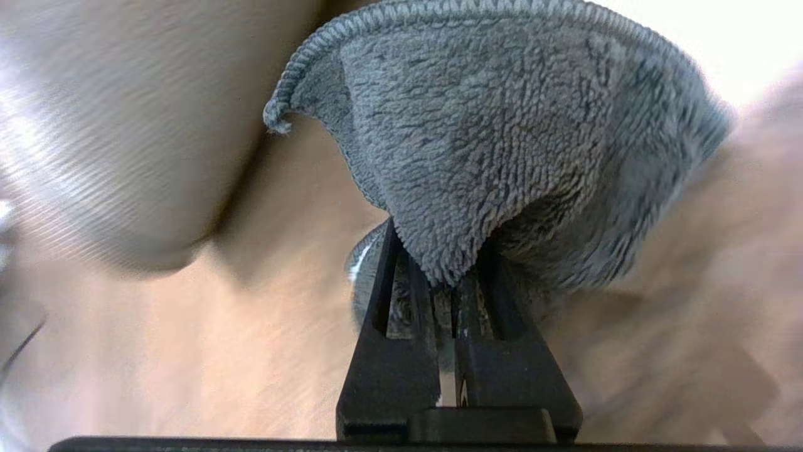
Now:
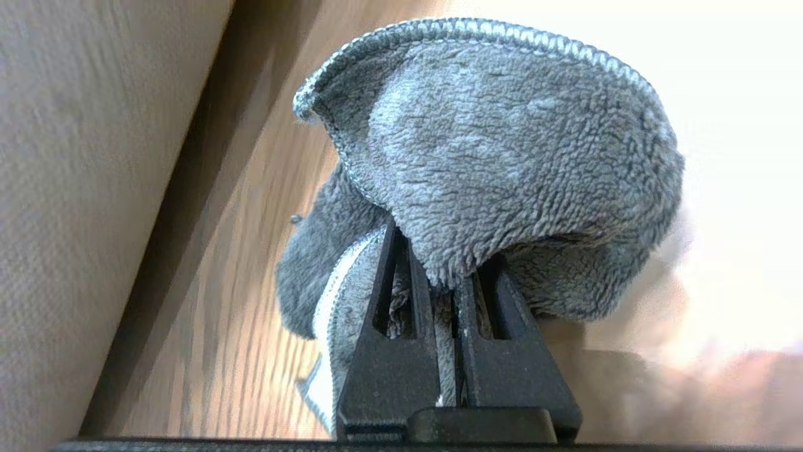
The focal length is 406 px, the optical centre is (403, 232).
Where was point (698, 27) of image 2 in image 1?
out of view
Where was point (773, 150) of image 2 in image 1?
out of view
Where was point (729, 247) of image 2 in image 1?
out of view
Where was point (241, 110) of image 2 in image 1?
out of view
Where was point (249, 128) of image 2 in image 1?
out of view
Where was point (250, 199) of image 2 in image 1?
out of view
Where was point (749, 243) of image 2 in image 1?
out of view
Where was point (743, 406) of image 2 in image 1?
out of view
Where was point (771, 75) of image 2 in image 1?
out of view
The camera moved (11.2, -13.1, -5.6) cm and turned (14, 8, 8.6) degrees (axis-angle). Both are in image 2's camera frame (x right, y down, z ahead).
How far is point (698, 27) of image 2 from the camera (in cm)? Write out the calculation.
In image 1: out of view, so can't triangulate
Estimated depth ≈ 12.3 cm
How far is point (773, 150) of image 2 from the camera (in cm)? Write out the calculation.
In image 1: out of view, so can't triangulate
Estimated depth ≈ 11.8 cm
